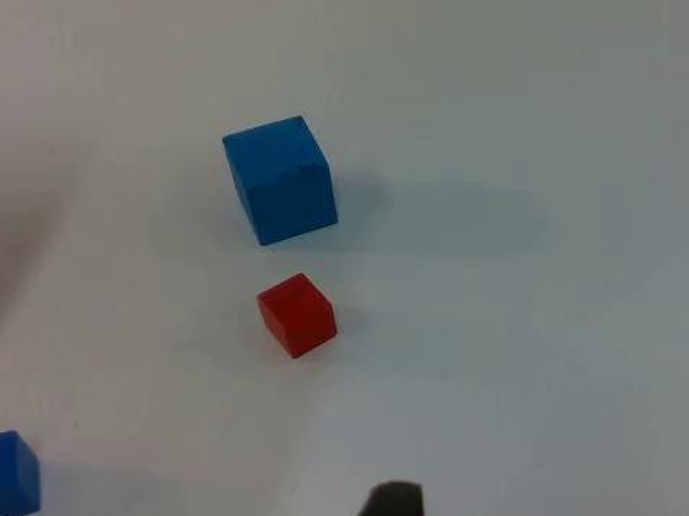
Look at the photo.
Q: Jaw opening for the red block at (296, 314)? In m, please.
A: 0.036
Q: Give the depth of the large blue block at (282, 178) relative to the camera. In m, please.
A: 0.495
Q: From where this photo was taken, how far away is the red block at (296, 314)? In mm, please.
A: 460
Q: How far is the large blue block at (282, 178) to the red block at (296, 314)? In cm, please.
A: 8.4
